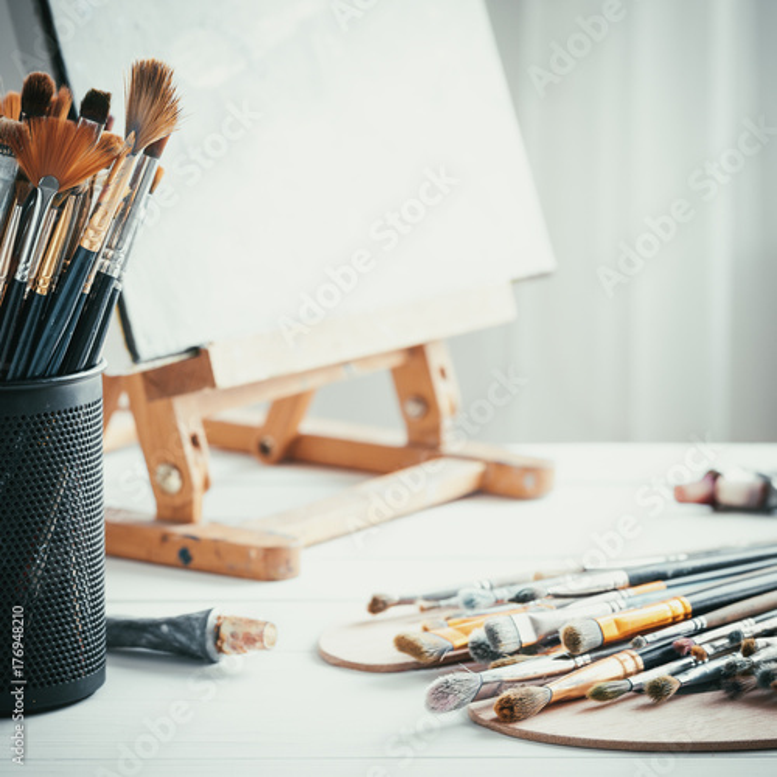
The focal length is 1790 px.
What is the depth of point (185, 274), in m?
0.676
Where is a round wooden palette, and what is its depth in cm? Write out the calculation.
Position in the image: (379, 644)
Endpoints: (319, 647), (465, 651)
Size in the image = sqrt((465 - 319)**2 + (651 - 647)**2) = 146 px
True size ~ 4.8 cm
Distance = focal length * true size / size in the image = 1790 * 4.8 / 146 = 58.8 cm
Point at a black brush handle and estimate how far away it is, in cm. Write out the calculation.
Position in the image: (61, 310)
Endpoints: (33, 376), (86, 249)
Size in the image = sqrt((86 - 33)**2 + (376 - 249)**2) = 138 px
True size ~ 4.1 cm
Distance = focal length * true size / size in the image = 1790 * 4.1 / 138 = 53.2 cm
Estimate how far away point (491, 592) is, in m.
0.600
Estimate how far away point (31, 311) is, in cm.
52.5
